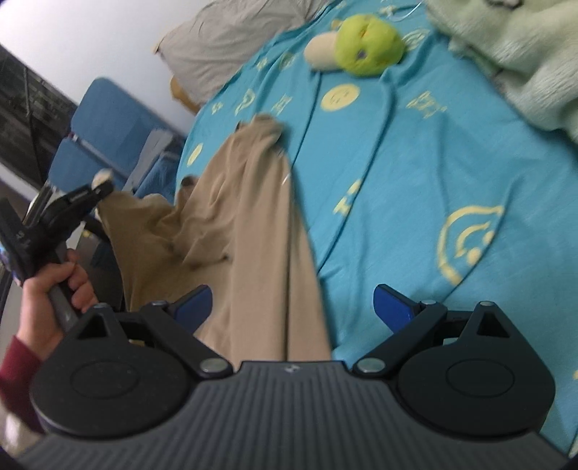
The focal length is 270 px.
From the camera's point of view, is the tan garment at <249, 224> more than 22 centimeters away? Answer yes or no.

yes

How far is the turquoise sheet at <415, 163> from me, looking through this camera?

approximately 25.3 centimeters

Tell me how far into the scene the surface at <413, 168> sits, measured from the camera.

approximately 25.1 centimeters

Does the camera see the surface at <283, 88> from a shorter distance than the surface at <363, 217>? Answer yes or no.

no

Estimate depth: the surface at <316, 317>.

approximately 21.7 centimeters

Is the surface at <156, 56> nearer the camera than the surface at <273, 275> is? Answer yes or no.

no

